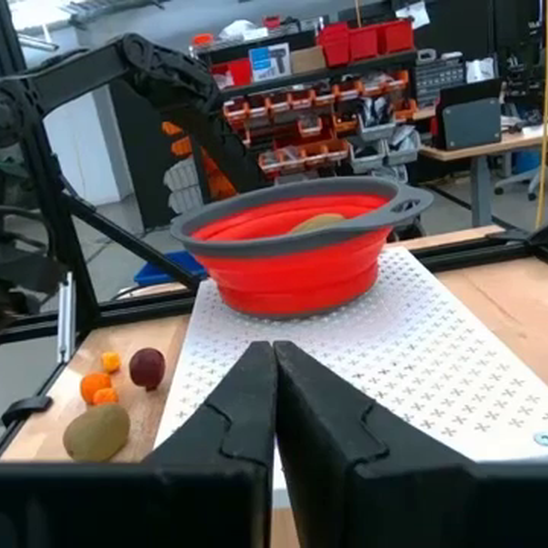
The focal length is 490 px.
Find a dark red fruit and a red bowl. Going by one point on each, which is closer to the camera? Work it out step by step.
Dark red fruit: pixel (146, 366), depth ≈ 60.0 cm
Red bowl: pixel (288, 274), depth ≈ 36.0 cm
Compare the depths: 36.0 < 60.0
Closer to the camera: red bowl
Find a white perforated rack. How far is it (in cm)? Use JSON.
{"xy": [404, 341], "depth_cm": 33.4}
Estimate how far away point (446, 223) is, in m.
3.605
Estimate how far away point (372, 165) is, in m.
2.372
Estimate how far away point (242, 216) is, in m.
0.506
